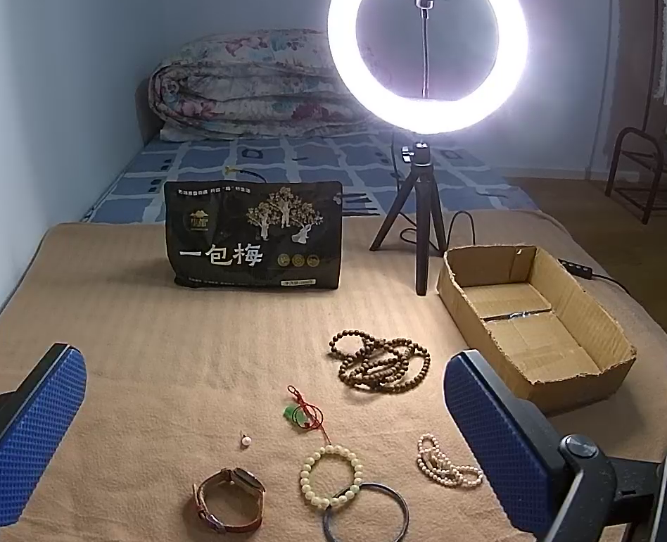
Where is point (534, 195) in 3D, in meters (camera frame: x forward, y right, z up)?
(1.877, 0.961, 0.329)

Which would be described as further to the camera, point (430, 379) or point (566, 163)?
point (566, 163)

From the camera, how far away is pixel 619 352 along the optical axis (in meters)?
0.427

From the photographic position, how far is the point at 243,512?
0.317 metres

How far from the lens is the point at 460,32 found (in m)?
0.478

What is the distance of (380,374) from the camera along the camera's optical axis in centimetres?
45.1

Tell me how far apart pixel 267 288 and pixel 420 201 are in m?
0.244

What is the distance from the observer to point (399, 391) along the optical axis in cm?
44.7

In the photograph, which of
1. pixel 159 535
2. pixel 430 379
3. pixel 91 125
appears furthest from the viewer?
pixel 91 125

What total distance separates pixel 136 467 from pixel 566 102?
2.314 m

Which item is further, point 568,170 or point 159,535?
point 568,170

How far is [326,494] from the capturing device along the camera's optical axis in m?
0.340

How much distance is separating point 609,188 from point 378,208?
1.719 meters

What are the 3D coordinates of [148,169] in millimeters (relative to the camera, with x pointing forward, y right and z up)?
(1027, -476, 259)

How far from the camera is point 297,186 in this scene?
1.783 ft

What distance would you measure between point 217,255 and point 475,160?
92.1 centimetres

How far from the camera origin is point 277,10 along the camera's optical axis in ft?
4.849

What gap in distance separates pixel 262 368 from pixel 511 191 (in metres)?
0.798

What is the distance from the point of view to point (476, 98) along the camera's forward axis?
520 millimetres

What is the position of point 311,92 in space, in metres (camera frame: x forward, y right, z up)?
(1.236, -0.056, 0.537)

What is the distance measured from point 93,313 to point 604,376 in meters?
0.616

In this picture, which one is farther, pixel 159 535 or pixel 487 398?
pixel 159 535

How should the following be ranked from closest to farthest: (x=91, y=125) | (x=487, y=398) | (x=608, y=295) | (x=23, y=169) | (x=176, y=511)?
(x=487, y=398) < (x=176, y=511) < (x=23, y=169) < (x=608, y=295) < (x=91, y=125)
